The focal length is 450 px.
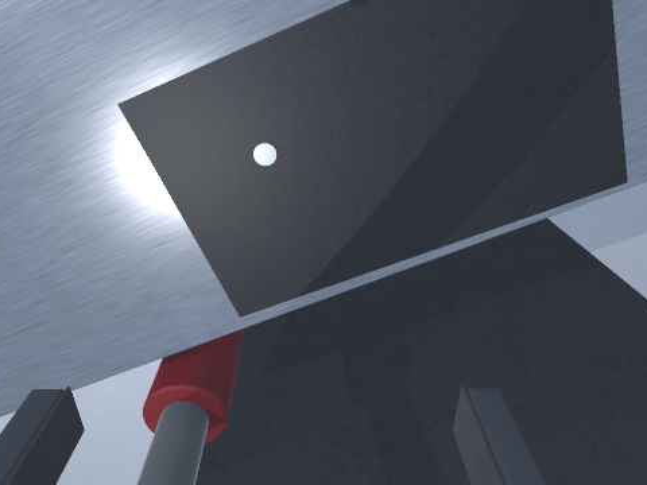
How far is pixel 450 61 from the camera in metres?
0.348

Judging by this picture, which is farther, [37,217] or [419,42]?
[37,217]

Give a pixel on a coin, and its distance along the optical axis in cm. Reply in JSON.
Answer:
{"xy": [264, 154], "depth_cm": 37.1}

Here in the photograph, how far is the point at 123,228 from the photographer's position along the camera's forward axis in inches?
15.60

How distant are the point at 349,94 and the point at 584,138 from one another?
198 millimetres

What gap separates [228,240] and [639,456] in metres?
0.552

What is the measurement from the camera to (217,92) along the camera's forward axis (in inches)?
13.75

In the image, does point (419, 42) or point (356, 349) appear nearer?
point (419, 42)

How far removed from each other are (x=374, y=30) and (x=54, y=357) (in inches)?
17.11

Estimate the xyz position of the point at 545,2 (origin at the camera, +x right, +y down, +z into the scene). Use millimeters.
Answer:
(160, -174, 334)

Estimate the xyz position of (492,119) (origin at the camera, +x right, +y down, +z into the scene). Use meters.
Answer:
(0.136, -0.099, 0.370)

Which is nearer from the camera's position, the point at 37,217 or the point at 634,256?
the point at 37,217

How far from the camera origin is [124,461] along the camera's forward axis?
5.023ft

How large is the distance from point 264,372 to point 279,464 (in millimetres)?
238

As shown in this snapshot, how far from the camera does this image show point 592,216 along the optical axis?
1.197 metres

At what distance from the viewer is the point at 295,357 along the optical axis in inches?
37.82

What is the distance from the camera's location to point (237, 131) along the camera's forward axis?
36.3 cm

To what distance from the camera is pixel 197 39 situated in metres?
0.332
